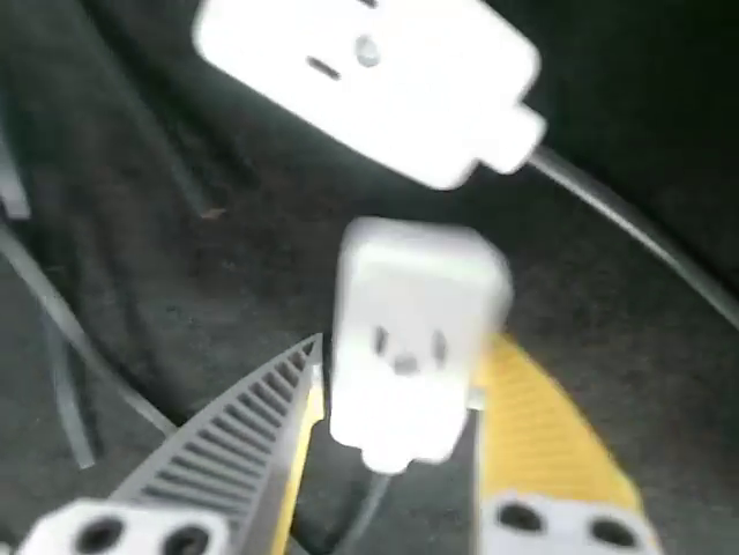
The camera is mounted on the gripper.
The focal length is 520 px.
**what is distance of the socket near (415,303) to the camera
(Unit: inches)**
approx. 4.5in

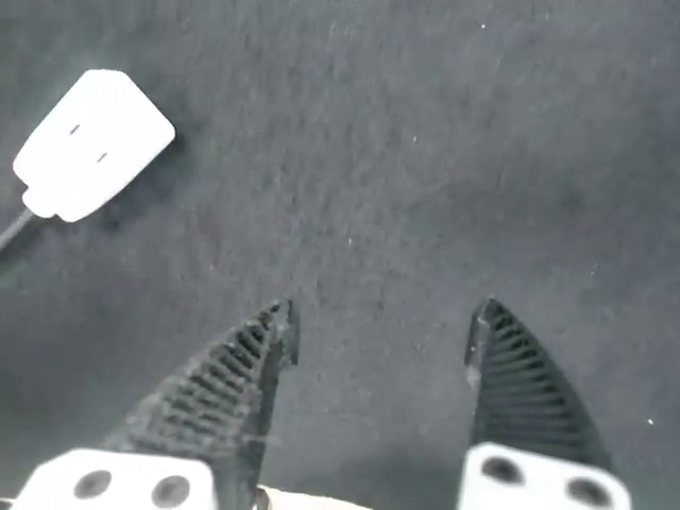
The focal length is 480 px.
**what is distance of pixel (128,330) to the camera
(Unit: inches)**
approx. 7.8in

